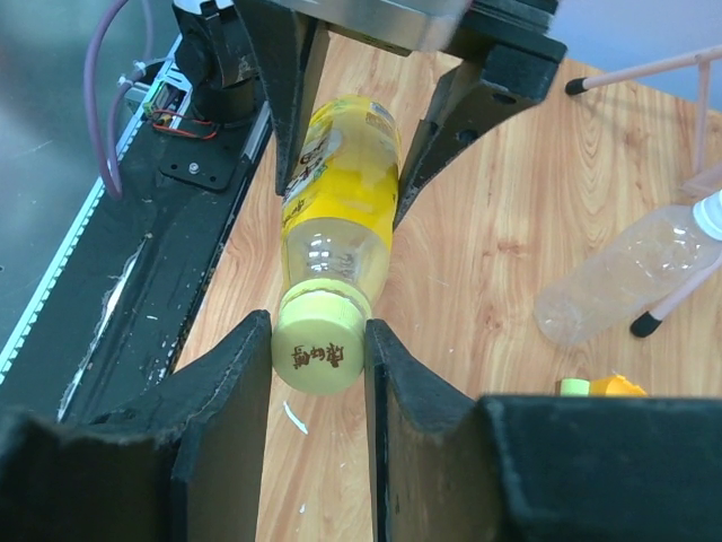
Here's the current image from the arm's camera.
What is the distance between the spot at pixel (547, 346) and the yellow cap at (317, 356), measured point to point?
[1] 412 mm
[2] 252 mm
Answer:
1
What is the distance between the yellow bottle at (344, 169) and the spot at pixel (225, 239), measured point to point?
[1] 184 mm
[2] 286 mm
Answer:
2
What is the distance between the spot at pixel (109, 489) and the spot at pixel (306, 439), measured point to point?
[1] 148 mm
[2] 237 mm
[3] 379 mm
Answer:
3
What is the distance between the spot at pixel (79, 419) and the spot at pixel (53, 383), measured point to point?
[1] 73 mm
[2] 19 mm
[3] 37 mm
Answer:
3
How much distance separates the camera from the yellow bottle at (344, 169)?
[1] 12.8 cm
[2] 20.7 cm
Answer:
2
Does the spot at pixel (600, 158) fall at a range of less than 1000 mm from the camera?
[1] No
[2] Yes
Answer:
2
